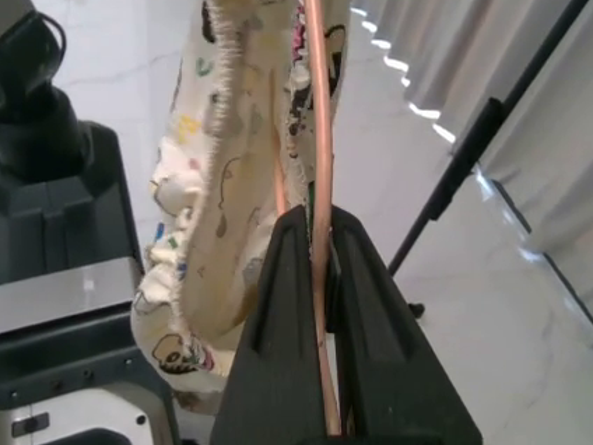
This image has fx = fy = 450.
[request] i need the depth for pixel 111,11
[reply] Roughly 2.05 m.
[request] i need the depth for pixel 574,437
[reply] Roughly 1.20 m.
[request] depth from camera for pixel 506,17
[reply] Roughly 1.67 m.
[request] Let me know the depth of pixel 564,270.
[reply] Roughly 1.57 m.
